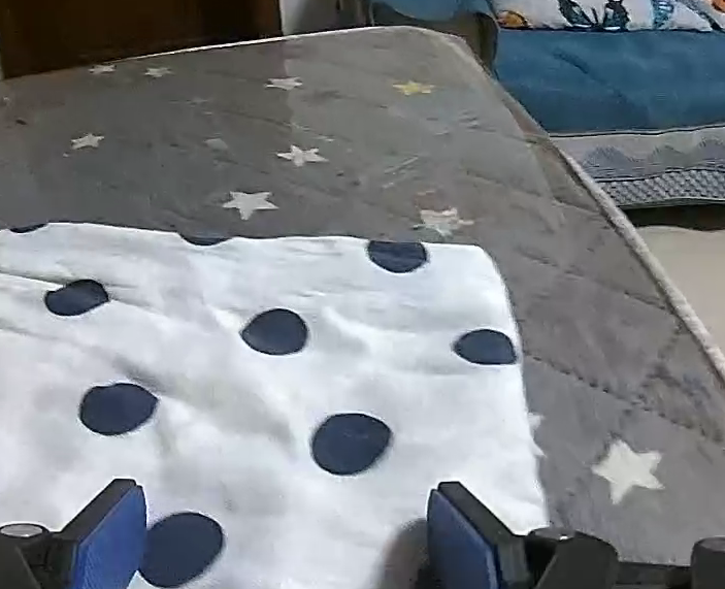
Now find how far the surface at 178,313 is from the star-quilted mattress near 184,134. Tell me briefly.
Just about 22.9 cm.
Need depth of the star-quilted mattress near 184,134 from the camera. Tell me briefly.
That's 43.0 cm.
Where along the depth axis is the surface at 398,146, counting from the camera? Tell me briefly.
I'd estimate 39.9 cm.
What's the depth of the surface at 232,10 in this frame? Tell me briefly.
Looks like 233.2 cm.
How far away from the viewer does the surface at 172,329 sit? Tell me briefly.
It's roughly 22.3 cm from the lens.
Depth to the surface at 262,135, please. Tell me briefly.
Roughly 42.1 cm.
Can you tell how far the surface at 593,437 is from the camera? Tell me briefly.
Depth: 22.2 cm.
